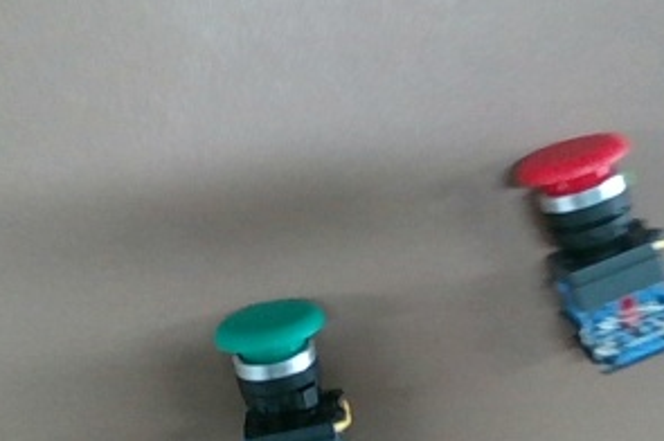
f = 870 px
The camera's distance to the green-capped button comes out to 0.30 meters.
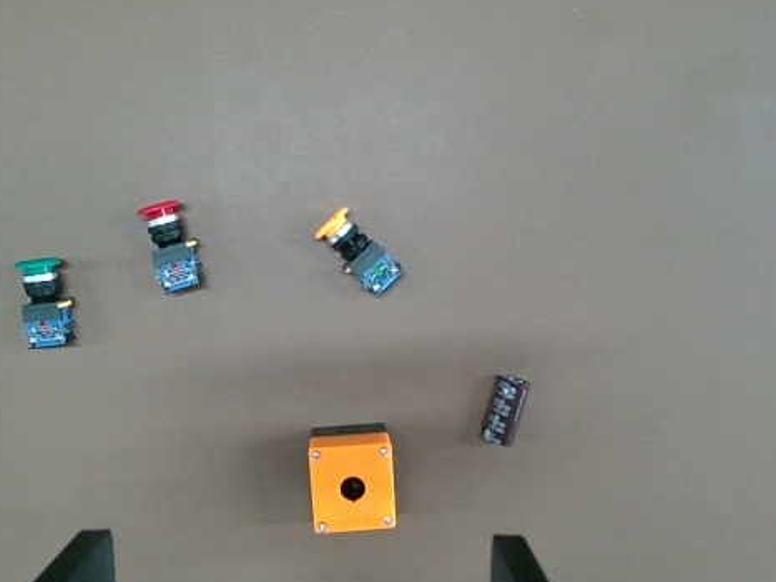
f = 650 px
The camera's distance to the orange box comes out to 0.56 meters.
